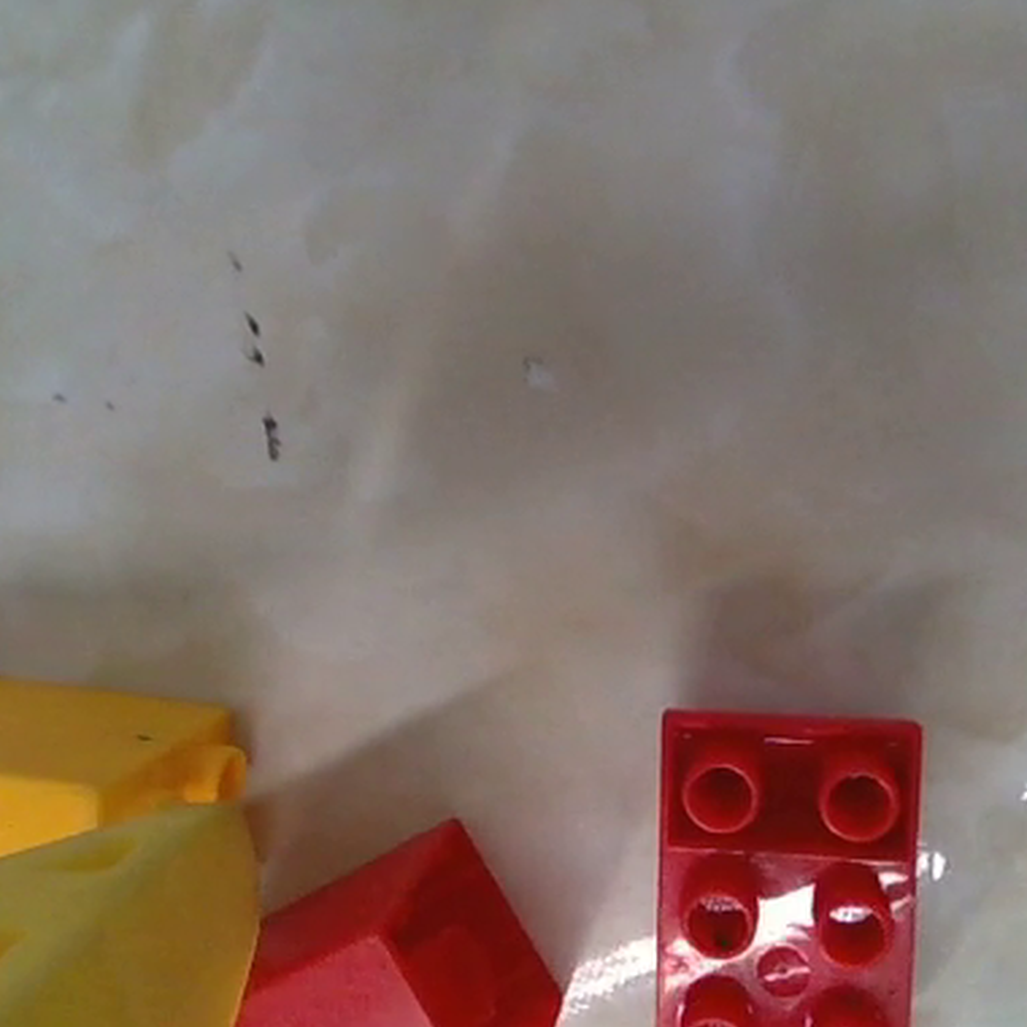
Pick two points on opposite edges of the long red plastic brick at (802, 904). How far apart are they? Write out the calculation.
Physical span ≈ 3.1 cm
Opposite edges: (660, 900), (914, 908)
Span in the image = √((914 − 660)² + (908 − 900)²) = 254 px
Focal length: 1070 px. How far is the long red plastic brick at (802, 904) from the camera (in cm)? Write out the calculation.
Depth = focal length × physical span / span in the image = 1070 × 3.1 / 254 = 13.1 cm
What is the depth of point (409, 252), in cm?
14.8
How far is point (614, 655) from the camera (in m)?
0.15
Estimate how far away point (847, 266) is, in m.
0.14
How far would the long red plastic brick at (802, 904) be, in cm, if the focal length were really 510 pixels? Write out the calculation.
Depth = focal length × physical span / span in the image = 510 × 3.1 / 254 = 6.2 cm
